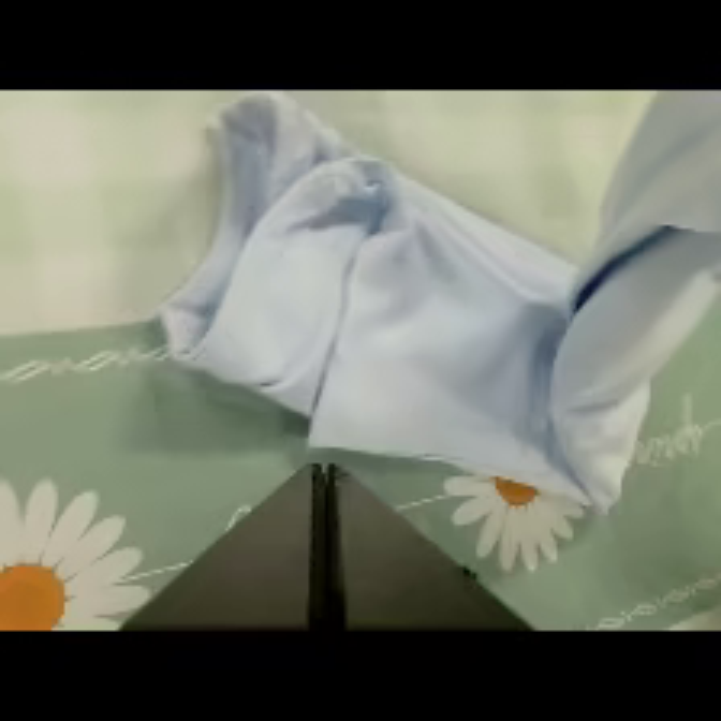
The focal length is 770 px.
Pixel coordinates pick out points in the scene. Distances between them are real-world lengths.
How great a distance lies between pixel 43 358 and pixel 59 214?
0.077 meters

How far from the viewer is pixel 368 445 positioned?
0.463 m

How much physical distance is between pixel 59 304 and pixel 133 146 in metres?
0.099

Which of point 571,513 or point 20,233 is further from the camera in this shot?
point 571,513

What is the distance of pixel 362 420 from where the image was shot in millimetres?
459

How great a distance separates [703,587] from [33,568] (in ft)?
1.595

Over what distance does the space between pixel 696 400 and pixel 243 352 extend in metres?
0.388

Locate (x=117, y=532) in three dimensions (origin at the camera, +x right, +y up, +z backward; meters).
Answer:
(-0.112, -0.082, -0.396)

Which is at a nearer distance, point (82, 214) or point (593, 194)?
point (82, 214)

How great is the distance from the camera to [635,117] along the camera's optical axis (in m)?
0.620

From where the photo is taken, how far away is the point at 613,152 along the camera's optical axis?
1.977 ft

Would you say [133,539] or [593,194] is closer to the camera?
[133,539]

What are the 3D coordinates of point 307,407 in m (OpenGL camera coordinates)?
(-0.017, -0.020, -0.446)

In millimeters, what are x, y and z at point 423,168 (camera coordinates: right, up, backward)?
(58, 136, -515)

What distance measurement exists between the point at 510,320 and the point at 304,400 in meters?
0.160

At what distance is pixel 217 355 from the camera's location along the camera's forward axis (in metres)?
0.425

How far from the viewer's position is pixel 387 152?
1.652 ft

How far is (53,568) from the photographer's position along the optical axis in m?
0.380

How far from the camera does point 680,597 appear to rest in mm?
580

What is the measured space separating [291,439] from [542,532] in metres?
0.197

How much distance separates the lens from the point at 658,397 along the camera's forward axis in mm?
595
